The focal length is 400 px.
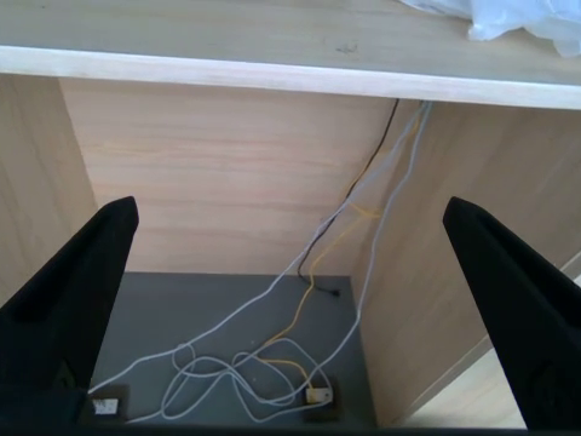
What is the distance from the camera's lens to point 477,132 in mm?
743

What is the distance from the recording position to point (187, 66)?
25.3 centimetres

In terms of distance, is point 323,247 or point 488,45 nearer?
point 488,45

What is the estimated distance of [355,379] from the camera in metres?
1.188

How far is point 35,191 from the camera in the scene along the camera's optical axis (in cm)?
74.1

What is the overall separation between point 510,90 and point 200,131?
2.475 feet

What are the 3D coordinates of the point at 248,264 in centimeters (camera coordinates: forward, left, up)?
(132.5, 13.6, -15.5)

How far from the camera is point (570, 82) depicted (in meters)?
0.292

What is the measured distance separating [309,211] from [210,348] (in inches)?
19.55

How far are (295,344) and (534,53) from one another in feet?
3.423

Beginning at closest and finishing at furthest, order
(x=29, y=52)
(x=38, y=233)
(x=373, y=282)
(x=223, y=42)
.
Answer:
1. (x=29, y=52)
2. (x=223, y=42)
3. (x=38, y=233)
4. (x=373, y=282)

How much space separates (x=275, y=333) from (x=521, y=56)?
1.056 m

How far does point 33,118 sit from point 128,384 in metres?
0.743

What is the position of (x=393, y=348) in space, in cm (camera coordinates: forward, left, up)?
(103.5, -25.9, -32.8)

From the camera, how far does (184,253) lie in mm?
1263

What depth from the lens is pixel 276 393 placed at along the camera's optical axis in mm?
1131

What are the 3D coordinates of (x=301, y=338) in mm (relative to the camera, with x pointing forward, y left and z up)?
(1239, -35, -368)

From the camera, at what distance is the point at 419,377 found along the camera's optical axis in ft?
2.984

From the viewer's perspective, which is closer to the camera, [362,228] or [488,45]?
[488,45]

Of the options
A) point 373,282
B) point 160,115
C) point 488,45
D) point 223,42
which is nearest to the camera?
point 223,42

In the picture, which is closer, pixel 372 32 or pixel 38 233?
pixel 372 32

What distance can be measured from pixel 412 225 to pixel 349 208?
0.742ft

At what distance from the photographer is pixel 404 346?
0.982m
